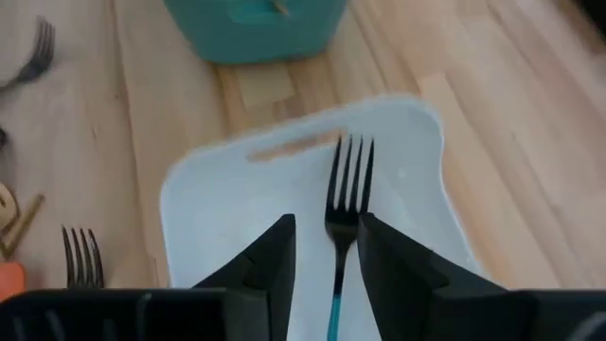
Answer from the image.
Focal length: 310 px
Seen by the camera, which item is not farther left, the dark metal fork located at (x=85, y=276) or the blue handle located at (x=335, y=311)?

The blue handle.

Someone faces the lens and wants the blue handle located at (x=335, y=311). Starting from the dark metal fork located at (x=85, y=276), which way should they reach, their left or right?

Left.

